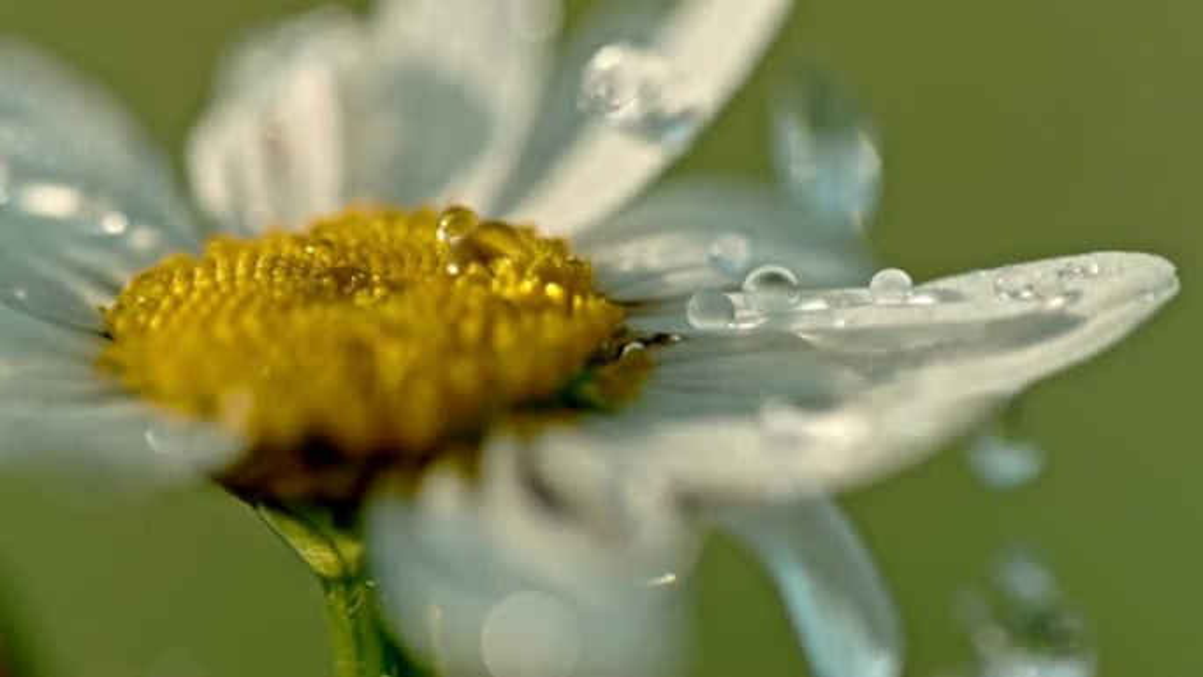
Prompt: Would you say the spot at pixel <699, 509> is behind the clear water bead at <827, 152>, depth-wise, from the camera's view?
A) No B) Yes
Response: A

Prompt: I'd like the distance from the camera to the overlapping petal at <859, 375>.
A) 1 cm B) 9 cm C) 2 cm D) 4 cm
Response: B

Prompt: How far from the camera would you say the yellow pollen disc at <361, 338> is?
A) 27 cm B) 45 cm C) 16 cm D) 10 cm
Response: D

